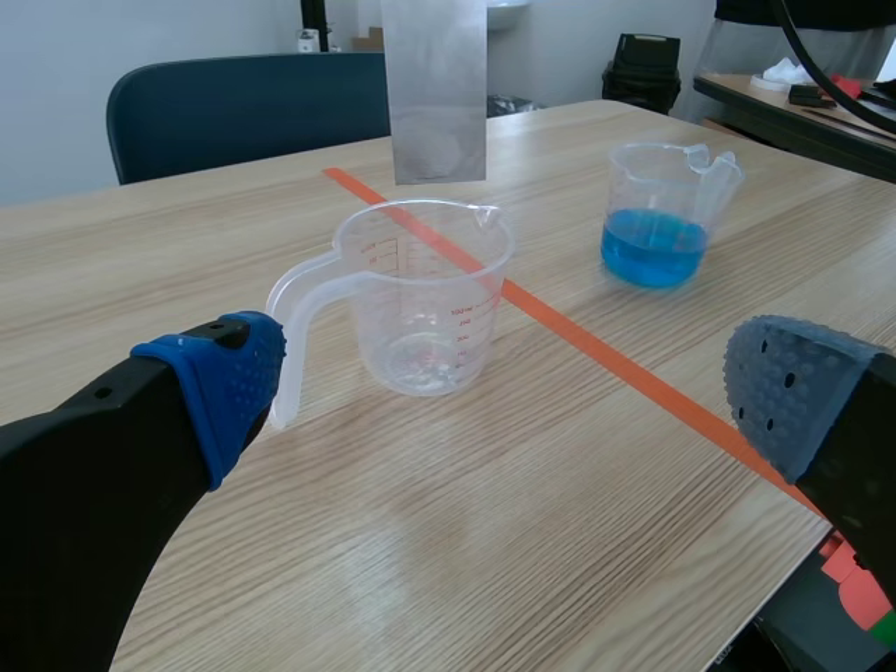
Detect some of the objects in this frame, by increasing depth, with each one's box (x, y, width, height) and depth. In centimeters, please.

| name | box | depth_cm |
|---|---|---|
| red plastic object | [820, 533, 70, 97] | 24.8 |
| clear plastic measuring cup | [267, 200, 247, 228] | 24.9 |
| orange tape strip | [323, 168, 495, 344] | 31.3 |
| measuring cup with blue liquid | [601, 144, 142, 143] | 38.0 |
| black chair | [106, 53, 283, 132] | 63.2 |
| white crumpled tissue | [763, 57, 50, 28] | 93.5 |

